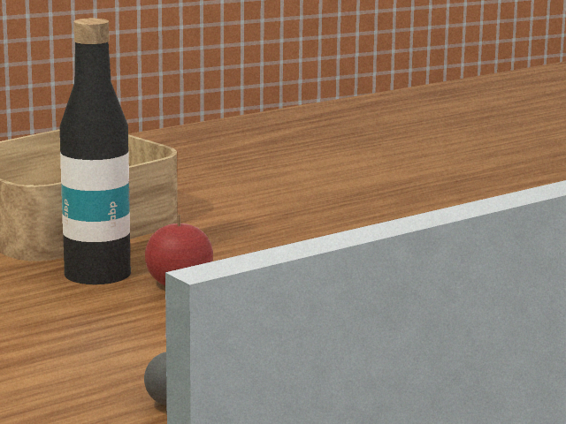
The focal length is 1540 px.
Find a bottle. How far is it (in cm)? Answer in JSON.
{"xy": [95, 166], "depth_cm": 134.0}
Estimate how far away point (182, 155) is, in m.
1.792
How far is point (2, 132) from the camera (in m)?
3.933
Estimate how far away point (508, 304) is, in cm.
82.2
